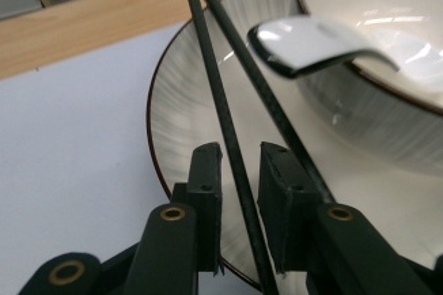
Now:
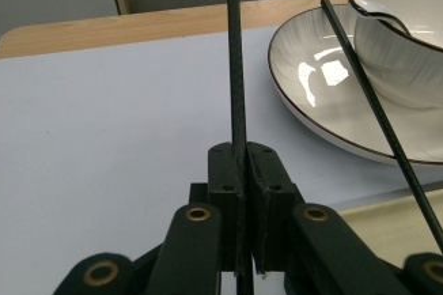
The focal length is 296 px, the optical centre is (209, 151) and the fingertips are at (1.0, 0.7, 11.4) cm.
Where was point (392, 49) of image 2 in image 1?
[353, 92]
